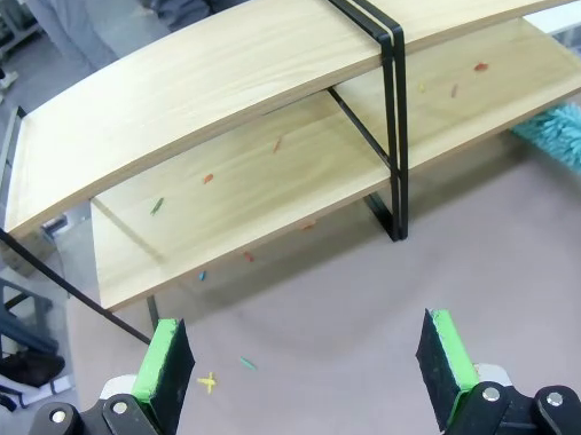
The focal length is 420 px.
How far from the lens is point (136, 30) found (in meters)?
2.924

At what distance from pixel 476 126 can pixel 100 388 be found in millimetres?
689

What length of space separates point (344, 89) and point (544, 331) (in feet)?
1.505

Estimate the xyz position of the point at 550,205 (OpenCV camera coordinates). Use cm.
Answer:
(42.5, -1.9, 58.9)

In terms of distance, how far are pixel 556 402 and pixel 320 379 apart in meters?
0.484

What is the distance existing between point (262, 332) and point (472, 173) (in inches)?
16.89

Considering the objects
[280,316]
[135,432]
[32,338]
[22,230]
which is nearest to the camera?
[135,432]

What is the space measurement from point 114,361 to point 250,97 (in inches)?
19.63

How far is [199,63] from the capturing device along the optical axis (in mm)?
402

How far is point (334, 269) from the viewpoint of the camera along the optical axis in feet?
2.041

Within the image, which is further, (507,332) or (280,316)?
(280,316)

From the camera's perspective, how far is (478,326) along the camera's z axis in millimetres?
522

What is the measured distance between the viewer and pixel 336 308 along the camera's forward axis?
0.588 m

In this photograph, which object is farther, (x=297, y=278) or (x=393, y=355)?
(x=297, y=278)

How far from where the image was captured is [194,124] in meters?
0.351

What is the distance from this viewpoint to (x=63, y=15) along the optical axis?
161.5 centimetres

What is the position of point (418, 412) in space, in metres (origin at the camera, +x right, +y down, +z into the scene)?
(0.166, 0.254, 0.483)

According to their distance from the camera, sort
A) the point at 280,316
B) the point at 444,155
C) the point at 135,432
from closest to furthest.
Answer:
the point at 135,432 < the point at 444,155 < the point at 280,316

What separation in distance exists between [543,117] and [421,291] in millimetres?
332

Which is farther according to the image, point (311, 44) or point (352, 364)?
point (352, 364)

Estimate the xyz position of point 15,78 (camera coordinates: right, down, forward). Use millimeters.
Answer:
(-2570, -1289, 3135)

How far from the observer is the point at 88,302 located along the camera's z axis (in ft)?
1.486

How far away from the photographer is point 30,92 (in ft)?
9.611
